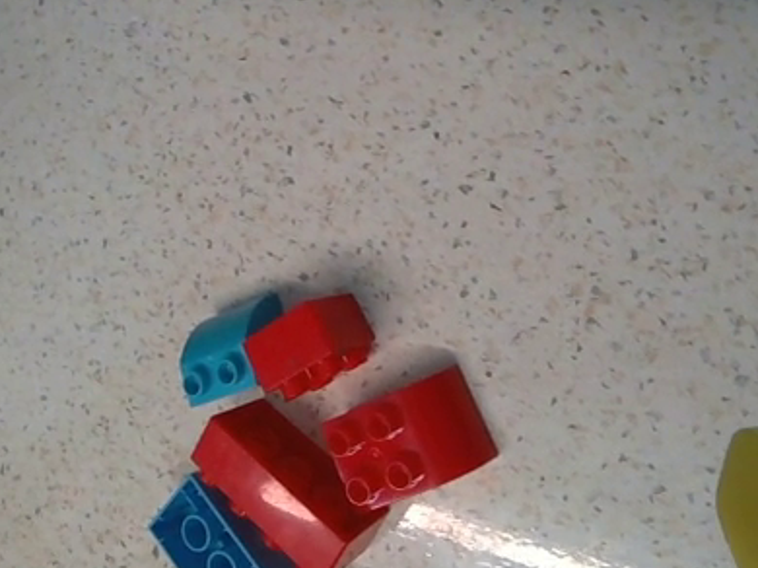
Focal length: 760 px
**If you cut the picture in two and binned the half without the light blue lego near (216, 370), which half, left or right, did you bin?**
right

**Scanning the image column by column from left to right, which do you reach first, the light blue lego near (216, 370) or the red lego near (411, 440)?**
the light blue lego

